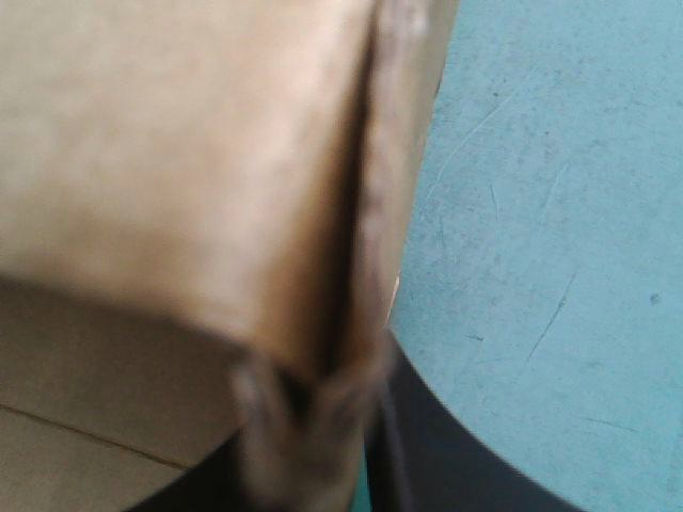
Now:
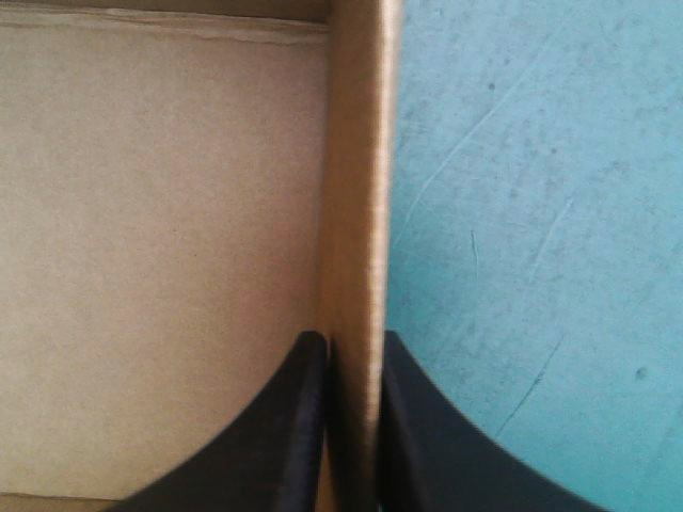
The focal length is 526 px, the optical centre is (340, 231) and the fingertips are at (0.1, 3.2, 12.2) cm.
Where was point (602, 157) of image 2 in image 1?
[584, 137]
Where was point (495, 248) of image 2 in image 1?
[510, 197]
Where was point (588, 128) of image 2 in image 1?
[570, 119]
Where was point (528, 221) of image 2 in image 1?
[535, 179]
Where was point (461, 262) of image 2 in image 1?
[484, 208]
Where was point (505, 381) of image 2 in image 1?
[532, 304]
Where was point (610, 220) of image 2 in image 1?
[600, 179]
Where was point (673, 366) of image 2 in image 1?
[681, 293]
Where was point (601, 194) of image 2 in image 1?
[589, 161]
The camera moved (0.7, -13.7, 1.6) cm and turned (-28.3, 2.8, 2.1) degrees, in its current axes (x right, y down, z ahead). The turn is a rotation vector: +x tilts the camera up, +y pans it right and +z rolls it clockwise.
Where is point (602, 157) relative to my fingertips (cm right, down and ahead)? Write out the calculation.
In image 1: (584, 137)
Lens distortion: small
With the camera's turn undone = (584, 137) rotated by (28.3, -2.8, -2.1) degrees = (601, -191)
Disparity in y = -191 - 157 = -348 px
Pixels from centre = -191 - 231 = -422 px
Depth = (focal length * move down - pixels from centre * move ahead) / disparity = (526 * (-13.7) - (-422) * 1.6) / (-348) = (-7206.2 - (-675.2)) / (-348) = -6531 / (-348) = 18.8 cm
Right of the camera = (x - centre x) * depth / focal length = (602 - 340) * 18.8 / 526 = 9.4 cm
Down from the camera = (y - centre y) * depth / focal length = (157 - 231) * 18.8 / 526 = -2.6 cm
From the fingertips = (right, down, depth) - fingertips = (9.4, -2.6, 18.8) - (0.1, 3.2, 12.2) = (9.3, -5.8, 6.6) cm
Is that point where the fingertips would close? no
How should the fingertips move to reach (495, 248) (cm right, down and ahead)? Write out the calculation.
In image 1: (510, 197)
Lens distortion: small
With the camera's turn undone = (510, 197) rotated by (28.3, -2.8, -2.1) degrees = (502, -102)
Disparity in y = -102 - 248 = -350 px
Pixels from centre = -102 - 231 = -333 px
Depth = (focal length * move down - pixels from centre * move ahead) / disparity = (526 * (-13.7) - (-333) * 1.6) / (-350) = (-7206.2 - (-532.8)) / (-350) = -6673.4 / (-350) = 19.1 cm
Right of the camera = (x - centre x) * depth / focal length = (495 - 340) * 19.1 / 526 = 5.6 cm
Down from the camera = (y - centre y) * depth / focal length = (248 - 231) * 19.1 / 526 = 0.6 cm
From the fingertips = (right, down, depth) - fingertips = (5.6, 0.6, 19.1) - (0.1, 3.2, 12.2) = (5.5, -2.6, 6.9) cm
Is that point where the fingertips would close? no
